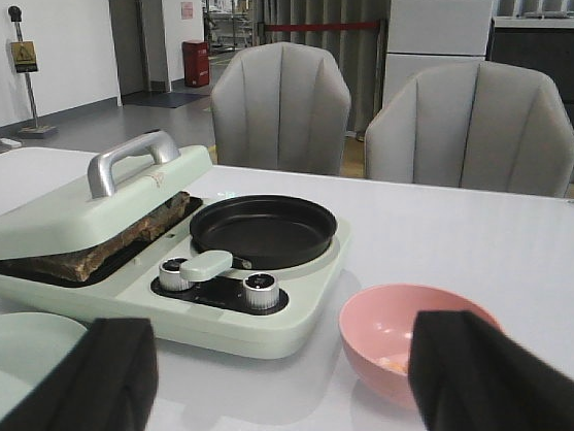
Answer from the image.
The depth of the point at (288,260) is 50 cm.
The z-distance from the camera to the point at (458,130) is 131 cm.
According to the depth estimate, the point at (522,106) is 123 cm from the camera.
